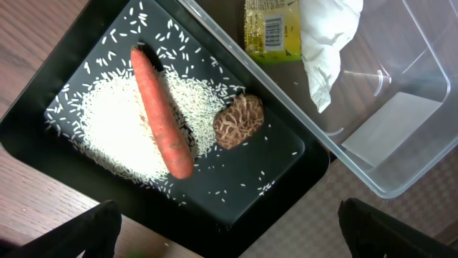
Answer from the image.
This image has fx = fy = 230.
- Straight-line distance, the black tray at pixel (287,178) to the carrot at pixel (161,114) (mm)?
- approximately 176 millimeters
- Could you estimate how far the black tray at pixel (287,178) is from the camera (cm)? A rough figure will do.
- approximately 30 centimeters
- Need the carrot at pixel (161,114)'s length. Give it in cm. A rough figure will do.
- approximately 13 centimeters
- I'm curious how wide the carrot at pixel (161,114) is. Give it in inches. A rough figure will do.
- approximately 1 inch
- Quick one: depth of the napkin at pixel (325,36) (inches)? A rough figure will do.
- approximately 9 inches
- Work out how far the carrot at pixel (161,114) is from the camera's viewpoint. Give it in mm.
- approximately 220 millimeters
